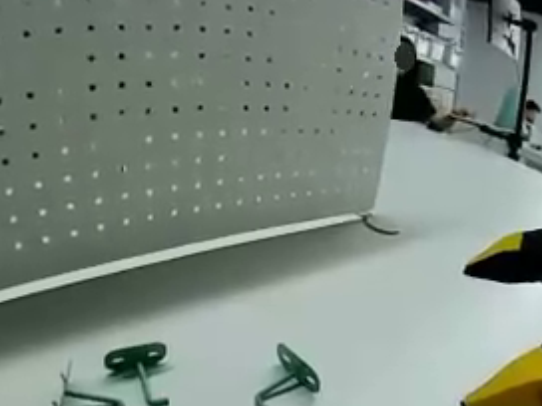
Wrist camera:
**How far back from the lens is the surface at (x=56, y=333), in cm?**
approx. 29 centimeters

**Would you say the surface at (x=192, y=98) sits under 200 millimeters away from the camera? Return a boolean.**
false

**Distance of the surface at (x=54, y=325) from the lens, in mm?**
approx. 297 millimeters

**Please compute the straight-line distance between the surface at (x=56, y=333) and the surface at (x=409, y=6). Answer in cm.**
approx. 410 centimeters

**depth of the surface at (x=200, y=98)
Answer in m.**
approx. 0.39 meters

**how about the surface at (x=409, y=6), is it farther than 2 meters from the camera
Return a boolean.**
true

